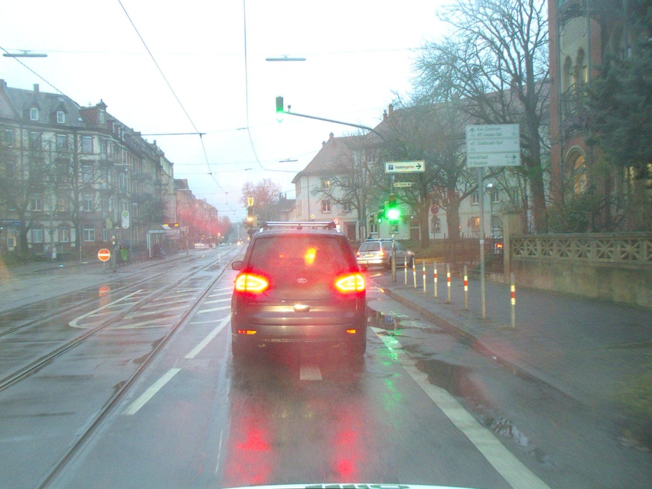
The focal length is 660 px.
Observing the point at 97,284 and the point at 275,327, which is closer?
the point at 275,327

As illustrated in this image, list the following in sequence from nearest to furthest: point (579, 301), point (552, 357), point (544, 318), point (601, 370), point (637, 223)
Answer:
point (601, 370) < point (552, 357) < point (544, 318) < point (579, 301) < point (637, 223)

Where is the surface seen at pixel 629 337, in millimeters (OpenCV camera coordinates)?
(4443, 1294, 9650)

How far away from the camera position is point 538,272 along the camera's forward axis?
17527mm

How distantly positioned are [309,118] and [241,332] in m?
16.7

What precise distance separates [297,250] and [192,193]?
94.1 ft

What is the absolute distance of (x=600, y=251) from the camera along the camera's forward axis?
47.5 ft

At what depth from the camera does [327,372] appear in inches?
312

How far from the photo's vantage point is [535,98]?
3538 centimetres

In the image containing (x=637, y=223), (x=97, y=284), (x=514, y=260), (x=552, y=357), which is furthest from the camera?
(x=97, y=284)

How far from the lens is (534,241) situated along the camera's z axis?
17.9 metres

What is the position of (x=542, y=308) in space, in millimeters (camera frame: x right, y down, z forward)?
(4297, 1212, 13118)

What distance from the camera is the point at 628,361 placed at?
809cm

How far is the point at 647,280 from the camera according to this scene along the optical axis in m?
12.7

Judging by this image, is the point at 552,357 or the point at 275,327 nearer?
the point at 275,327

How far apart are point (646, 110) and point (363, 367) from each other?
13.6ft

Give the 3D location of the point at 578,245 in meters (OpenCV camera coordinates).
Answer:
(5.92, 0.01, 15.47)

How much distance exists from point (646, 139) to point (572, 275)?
10.5m

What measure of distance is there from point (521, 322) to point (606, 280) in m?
3.82

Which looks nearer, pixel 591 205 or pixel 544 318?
pixel 544 318

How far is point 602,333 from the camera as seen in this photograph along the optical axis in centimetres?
995

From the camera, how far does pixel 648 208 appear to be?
50.5 ft

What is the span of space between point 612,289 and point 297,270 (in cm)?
871
